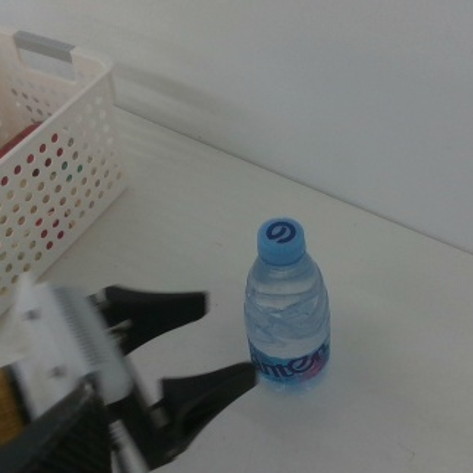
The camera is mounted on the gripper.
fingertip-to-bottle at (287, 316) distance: 350 millimeters.
